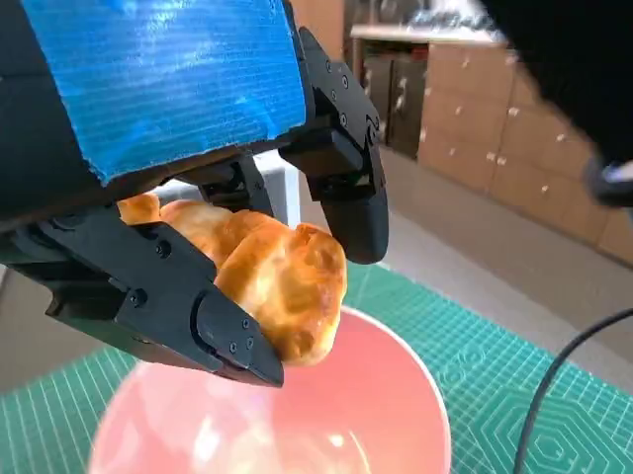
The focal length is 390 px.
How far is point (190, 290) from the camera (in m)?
0.089
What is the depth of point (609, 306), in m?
1.515
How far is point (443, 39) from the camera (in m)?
2.438
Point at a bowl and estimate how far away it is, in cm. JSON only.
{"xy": [363, 412], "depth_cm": 28.7}
